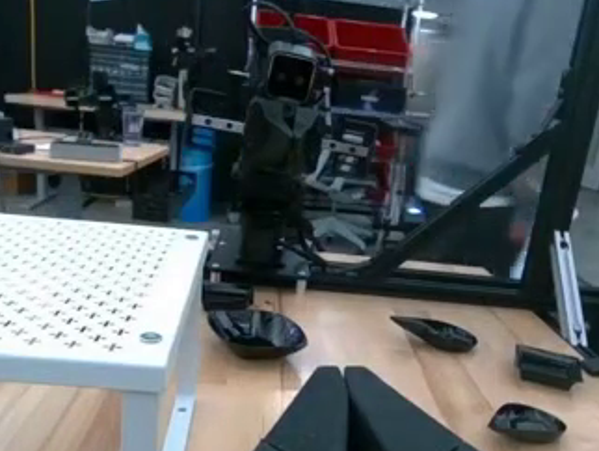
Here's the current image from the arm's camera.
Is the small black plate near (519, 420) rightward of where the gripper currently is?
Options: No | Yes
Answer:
Yes
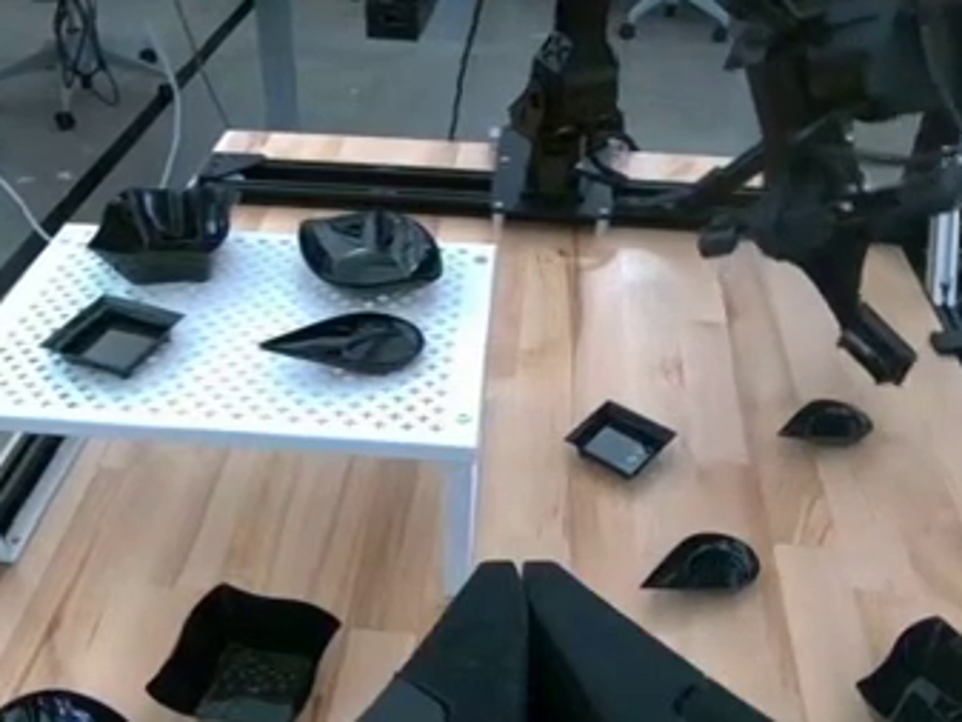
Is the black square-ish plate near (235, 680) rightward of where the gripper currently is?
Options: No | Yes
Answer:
No
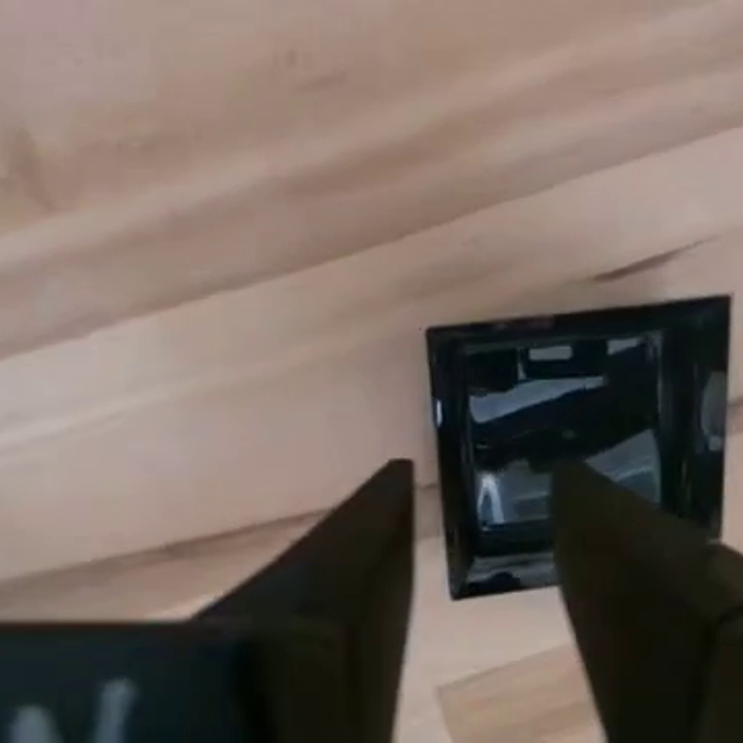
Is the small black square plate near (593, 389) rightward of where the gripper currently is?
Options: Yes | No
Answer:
Yes
